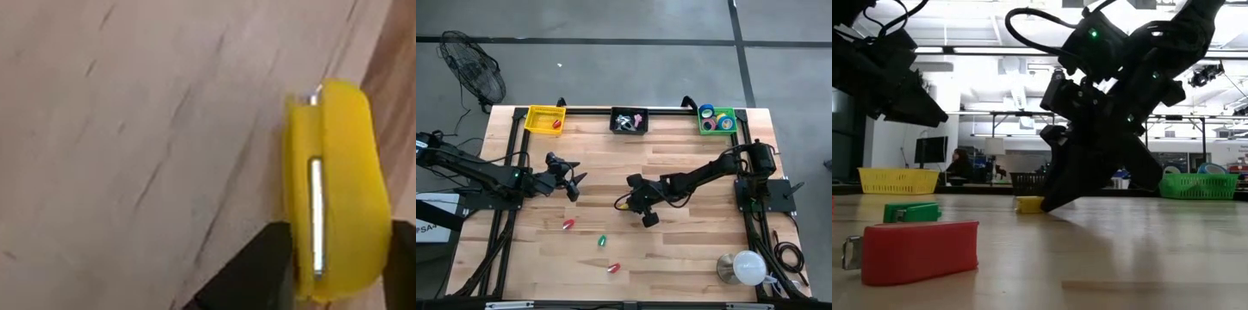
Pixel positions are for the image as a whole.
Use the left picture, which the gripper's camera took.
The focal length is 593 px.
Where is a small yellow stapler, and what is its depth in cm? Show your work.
Location: (329, 214)
Opposite edges: (320, 85), (350, 295)
Size in the image = √((350 − 320)² + (295 − 85)²) = 212 px
True size ≈ 3.8 cm
Depth = focal length × true size / size in the image = 593 × 3.8 / 212 = 10.6 cm
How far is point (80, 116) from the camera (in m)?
0.11
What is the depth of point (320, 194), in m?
0.10
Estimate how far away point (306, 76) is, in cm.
12.8
